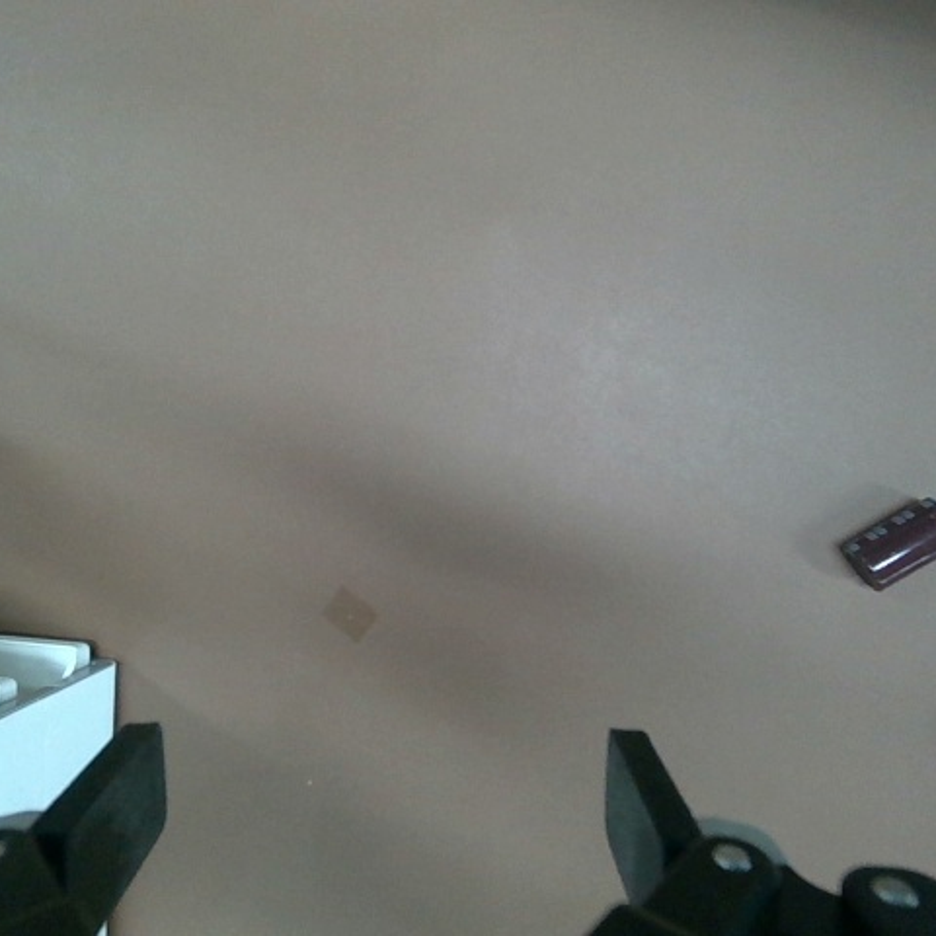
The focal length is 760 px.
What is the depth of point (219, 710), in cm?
49.1
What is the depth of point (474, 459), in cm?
45.6
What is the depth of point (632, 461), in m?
0.441
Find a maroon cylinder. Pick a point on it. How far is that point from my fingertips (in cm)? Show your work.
Where the fingertips would meet: pixel (392, 745), depth ≈ 16.4 cm
Maroon cylinder: pixel (903, 543), depth ≈ 39.6 cm
Forward = object depth - fingertip depth = 39.6 - 16.4 = 23.2 cm
Right of the fingertips ≈ 25.5 cm
Down from the fingertips ≈ -2.2 cm
Distance = √(forward² + right² + down²) = √(23.2² + 25.5² + (-2.2)²) = 34.5 cm
